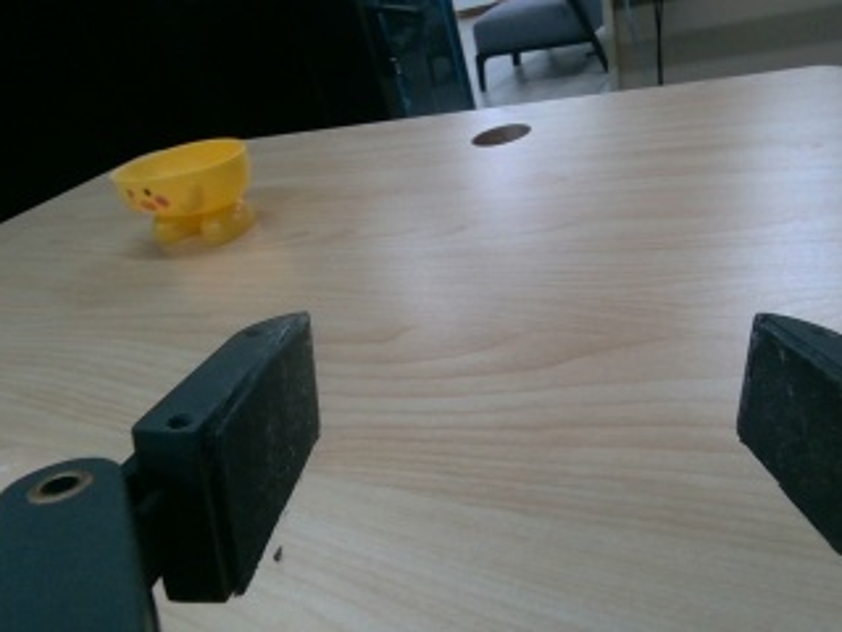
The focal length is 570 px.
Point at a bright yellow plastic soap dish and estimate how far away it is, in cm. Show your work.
Position in the image: (182, 183)
Opposite edges: (124, 200), (244, 188)
Size in pixels = √((244 − 124)² + (200 − 188)²) = 121 px
Physical size ≈ 8.8 cm
Depth = focal length × physical size ÷ size in pixels = 570 × 8.8 ÷ 121 = 41.5 cm
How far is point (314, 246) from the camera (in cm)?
36.5
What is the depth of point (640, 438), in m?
0.18
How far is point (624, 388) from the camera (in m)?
0.20
